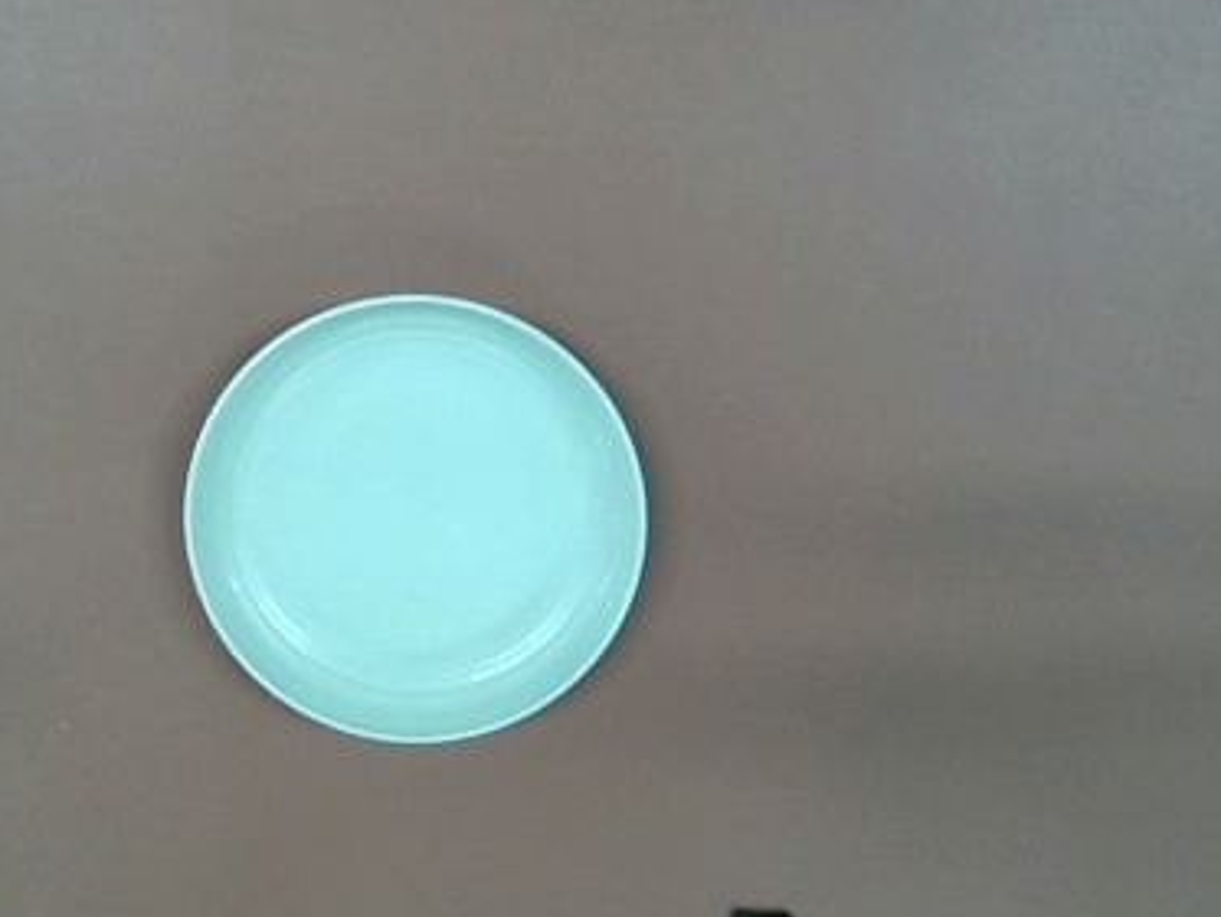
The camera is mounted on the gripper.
<question>What's the actual width across the green plate? Reply in plain English.</question>
<answer>Side to side, the width of the green plate is about 198 mm.</answer>
<question>Give me the range from the camera to the green plate. Reply in plain English.</question>
<answer>Looking through the camera, the green plate is about 559 mm away.</answer>
